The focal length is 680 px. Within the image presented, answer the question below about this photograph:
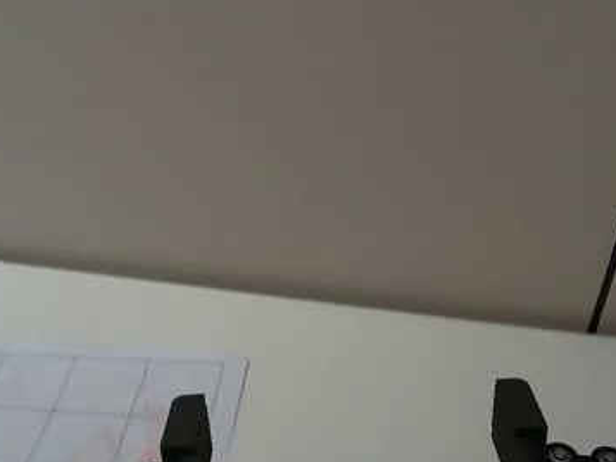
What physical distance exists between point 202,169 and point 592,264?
0.205m

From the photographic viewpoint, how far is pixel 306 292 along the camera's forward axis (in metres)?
0.389

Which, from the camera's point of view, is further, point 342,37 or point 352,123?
point 352,123

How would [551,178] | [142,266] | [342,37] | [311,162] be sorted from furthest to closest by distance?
[142,266] → [311,162] → [551,178] → [342,37]

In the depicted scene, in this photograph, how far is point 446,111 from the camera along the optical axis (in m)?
0.304

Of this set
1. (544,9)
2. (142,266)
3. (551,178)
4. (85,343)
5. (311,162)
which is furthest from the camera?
(142,266)

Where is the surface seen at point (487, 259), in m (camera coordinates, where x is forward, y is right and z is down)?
(0.350, 0.093, 0.015)

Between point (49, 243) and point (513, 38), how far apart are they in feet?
0.933

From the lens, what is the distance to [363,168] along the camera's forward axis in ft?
1.090

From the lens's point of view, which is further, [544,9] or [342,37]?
[342,37]

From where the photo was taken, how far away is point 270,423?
12.62 inches

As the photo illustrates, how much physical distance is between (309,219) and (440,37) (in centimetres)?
12.0

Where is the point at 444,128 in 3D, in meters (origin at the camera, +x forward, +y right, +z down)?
(0.310, 0.063, -0.047)

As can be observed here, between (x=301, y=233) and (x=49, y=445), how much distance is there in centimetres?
15.9

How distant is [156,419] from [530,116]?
0.222 m

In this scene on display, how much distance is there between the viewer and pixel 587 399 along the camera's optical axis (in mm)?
323

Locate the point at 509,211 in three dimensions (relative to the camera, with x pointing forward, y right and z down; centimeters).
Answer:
(32.9, 9.9, -1.0)

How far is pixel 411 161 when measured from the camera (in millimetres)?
324

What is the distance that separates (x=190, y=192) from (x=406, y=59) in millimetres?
137

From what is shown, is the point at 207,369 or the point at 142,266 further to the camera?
the point at 142,266

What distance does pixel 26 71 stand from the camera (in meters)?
0.338

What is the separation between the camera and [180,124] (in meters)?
0.339

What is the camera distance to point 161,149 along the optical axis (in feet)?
1.147
